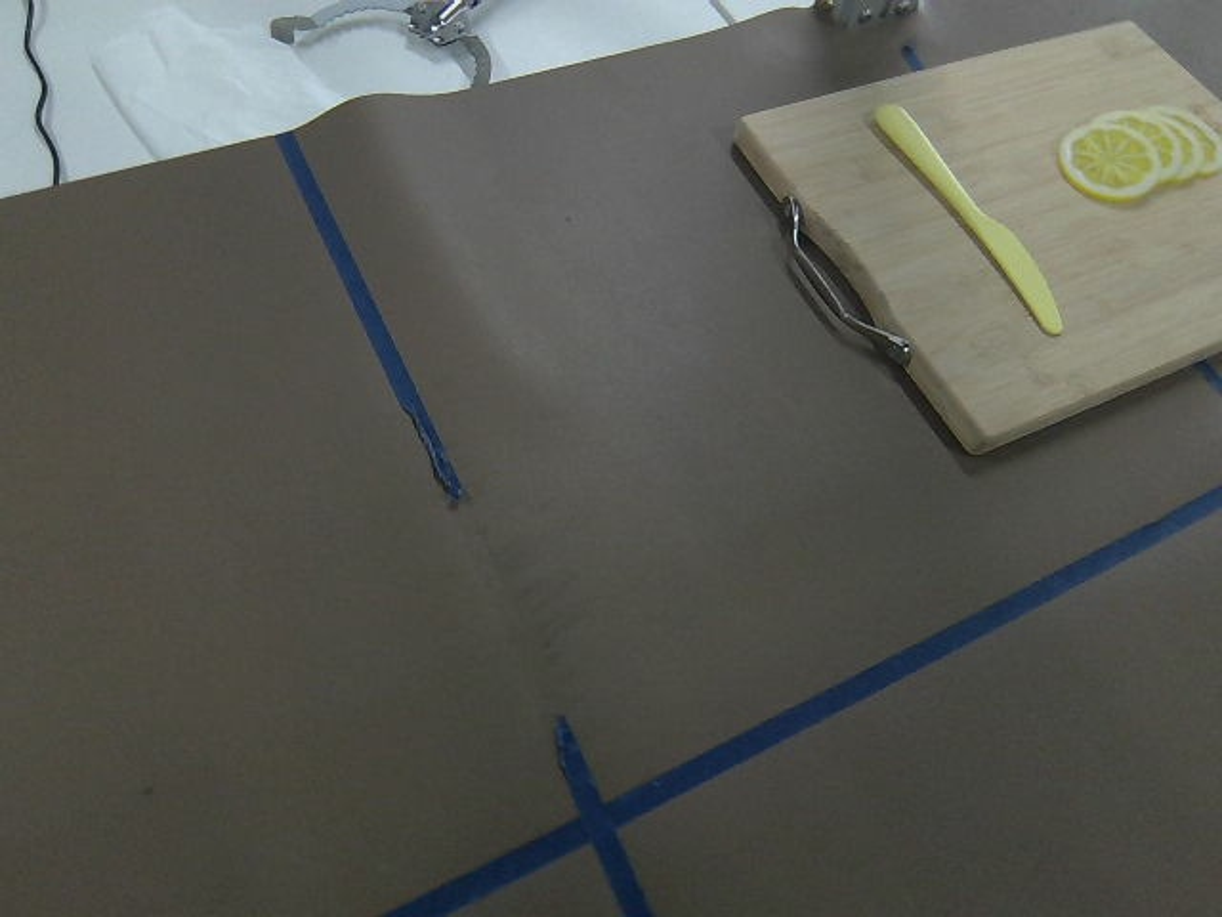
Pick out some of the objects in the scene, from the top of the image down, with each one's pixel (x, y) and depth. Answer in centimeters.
- lemon slice: [1211, 144], 54.9 cm
- lemon slice: [1169, 151], 53.9 cm
- lemon slice: [1106, 161], 52.7 cm
- yellow plastic knife: [1009, 253], 48.0 cm
- wooden cutting board: [1138, 287], 48.1 cm

